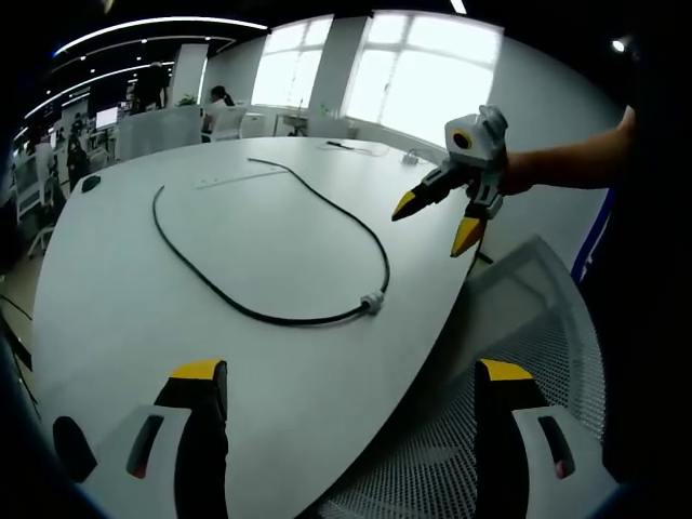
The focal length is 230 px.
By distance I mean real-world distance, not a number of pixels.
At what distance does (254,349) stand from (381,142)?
2.878 m

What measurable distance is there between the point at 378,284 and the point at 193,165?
69.6 cm

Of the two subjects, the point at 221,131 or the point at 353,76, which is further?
the point at 353,76

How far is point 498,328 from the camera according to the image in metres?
0.255

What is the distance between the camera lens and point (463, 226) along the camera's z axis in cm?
24.4

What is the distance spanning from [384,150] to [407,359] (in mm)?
1703

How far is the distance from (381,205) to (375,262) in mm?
271

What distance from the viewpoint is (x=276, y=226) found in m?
0.395

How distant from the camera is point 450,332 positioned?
311 millimetres

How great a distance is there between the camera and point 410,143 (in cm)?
234.3

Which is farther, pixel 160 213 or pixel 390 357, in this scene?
pixel 160 213

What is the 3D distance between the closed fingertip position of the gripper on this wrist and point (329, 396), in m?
0.100

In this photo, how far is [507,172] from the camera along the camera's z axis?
244 millimetres

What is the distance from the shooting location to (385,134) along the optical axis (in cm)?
248.2

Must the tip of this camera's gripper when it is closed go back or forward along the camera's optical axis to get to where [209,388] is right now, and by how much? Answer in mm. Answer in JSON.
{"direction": "back", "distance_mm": 48}

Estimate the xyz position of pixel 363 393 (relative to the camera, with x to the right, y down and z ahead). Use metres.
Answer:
(0.013, 0.128, 0.197)

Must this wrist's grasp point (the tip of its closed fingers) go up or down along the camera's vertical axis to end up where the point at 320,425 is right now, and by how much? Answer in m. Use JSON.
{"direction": "down", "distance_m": 0.084}

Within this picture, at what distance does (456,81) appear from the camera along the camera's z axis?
1686mm

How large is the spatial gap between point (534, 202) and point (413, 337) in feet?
7.609

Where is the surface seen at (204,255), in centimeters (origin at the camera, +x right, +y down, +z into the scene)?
(-21.3, -0.9, 28.7)

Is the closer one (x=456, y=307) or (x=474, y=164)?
(x=474, y=164)

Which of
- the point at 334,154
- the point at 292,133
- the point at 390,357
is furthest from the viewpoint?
the point at 292,133

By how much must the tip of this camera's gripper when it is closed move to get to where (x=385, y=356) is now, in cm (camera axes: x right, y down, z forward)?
(3.6, 4.7, 12.3)

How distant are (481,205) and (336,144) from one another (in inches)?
51.28

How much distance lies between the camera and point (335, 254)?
0.370 m

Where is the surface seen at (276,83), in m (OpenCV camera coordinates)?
(-1.383, -3.341, 3.159)

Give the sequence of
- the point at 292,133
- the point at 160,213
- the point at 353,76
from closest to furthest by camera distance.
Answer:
the point at 160,213 < the point at 353,76 < the point at 292,133
